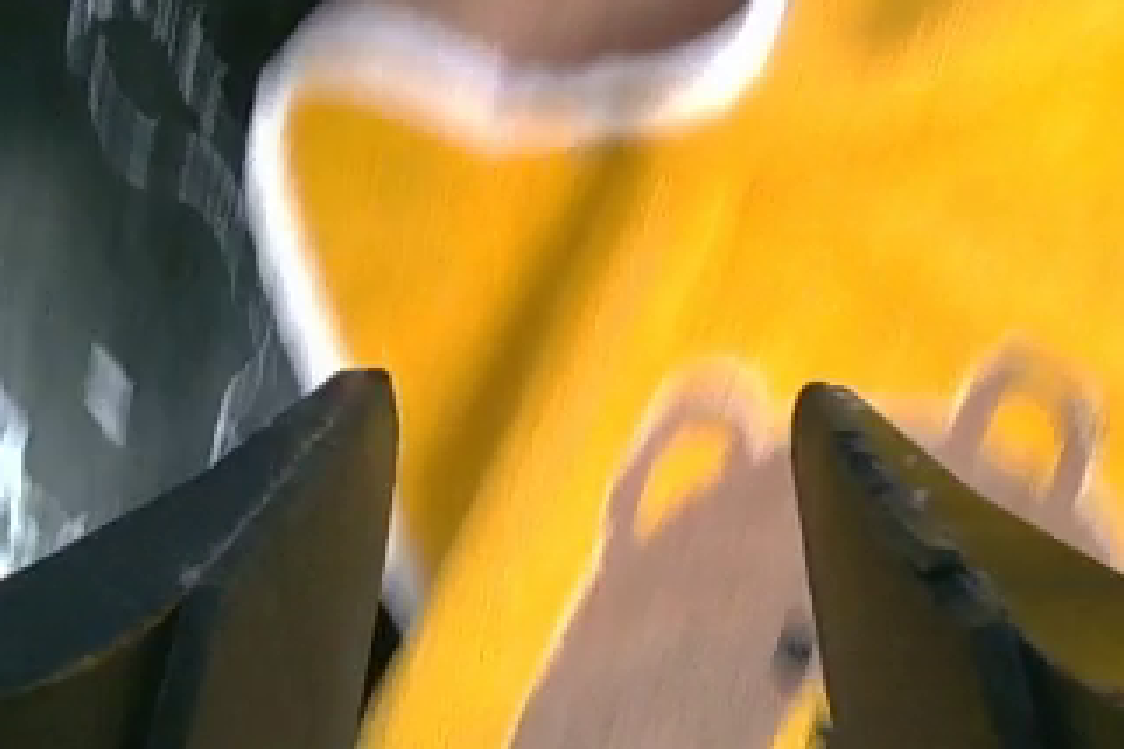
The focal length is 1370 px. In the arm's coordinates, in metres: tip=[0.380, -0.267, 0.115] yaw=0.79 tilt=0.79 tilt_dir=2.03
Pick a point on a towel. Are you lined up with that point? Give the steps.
Towel: pixel (1062, 166)
Spot straight below the gripper: (423, 281)
Error right in the picture ≈ 0.129 m
Error up in the picture ≈ 0.021 m
Picture right, in the arm's axes = (cos(yaw), sin(yaw)) = (cos(0.79), sin(0.79)) = (0.704, 0.710)
Picture up, in the arm's axes = (-sin(yaw), cos(yaw)) = (-0.710, 0.704)
Move = error right × picture right + error up × picture up = 0.129 × (0.704, 0.710) + 0.021 × (-0.710, 0.704) = (0.076, 0.106) m
New position = tip + move = (0.380, -0.267) + (0.076, 0.106) = (0.456, -0.161) m
Length of the move = √(0.076² + 0.106²) = 0.130 m
Lined up (within 0.02 m)? 0.130 ≥ 0.02, so no
